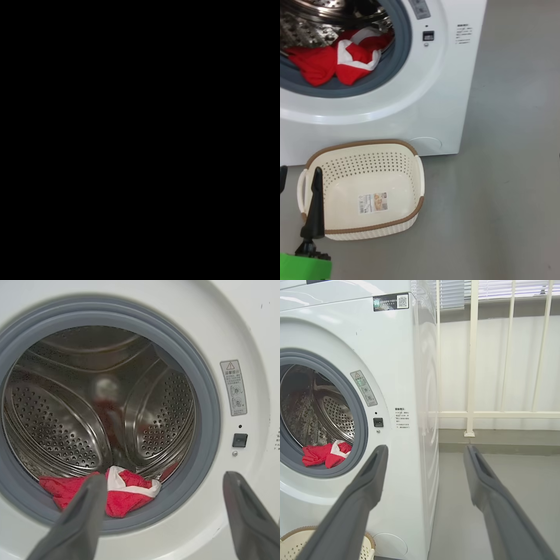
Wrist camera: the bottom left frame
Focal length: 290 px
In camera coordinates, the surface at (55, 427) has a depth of 764 millimetres.
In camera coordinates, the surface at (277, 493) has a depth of 438 millimetres.
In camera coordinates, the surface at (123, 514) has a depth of 453 millimetres.
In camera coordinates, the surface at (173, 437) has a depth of 774 millimetres.
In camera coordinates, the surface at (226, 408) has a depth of 410 millimetres.
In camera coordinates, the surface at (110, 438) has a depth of 781 millimetres.
